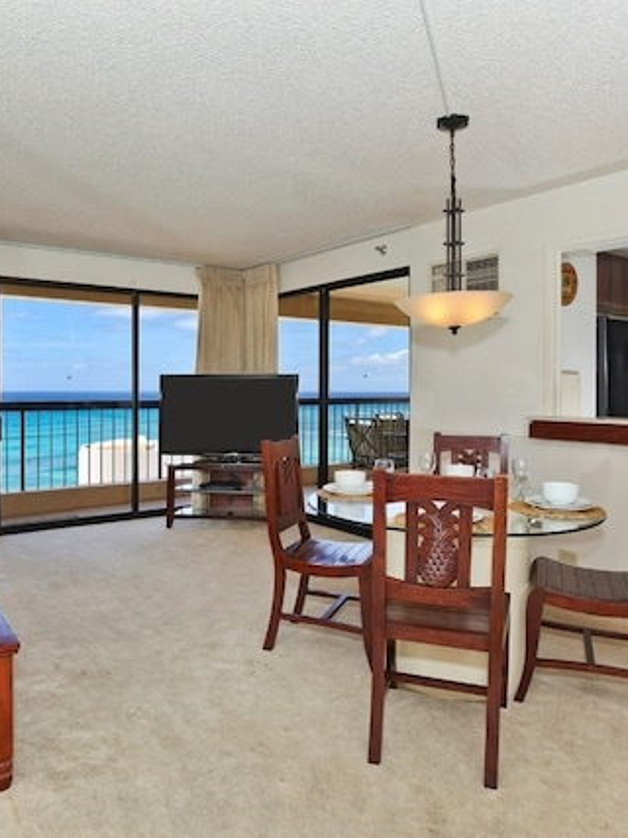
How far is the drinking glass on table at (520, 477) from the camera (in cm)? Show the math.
Edge pixels: (520, 458), (520, 500)
Physical size ≈ 18.3 cm
Size in the image = 500 - 458 = 42 px
Focal length ≈ 630 px
Depth = focal length * physical size / size in the image = 630 * 18.3 / 42 = 274.5 cm
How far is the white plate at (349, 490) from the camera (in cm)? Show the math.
Edge pixels: (320, 489), (372, 488)
Physical size ≈ 23.6 cm
Size in the image = sqrt((372 - 320)^2 + (489 - 488)^2) = 52 px
Depth = focal length * physical size / size in the image = 630 * 23.6 / 52 = 285.9 cm
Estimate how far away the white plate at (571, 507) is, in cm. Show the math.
Edge pixels: (524, 502), (598, 505)
Physical size ≈ 30.3 cm
Size in the image = sqrt((598 - 524)^2 + (505 - 502)^2) = 74 px
Depth = focal length * physical size / size in the image = 630 * 30.3 / 74 = 258.0 cm
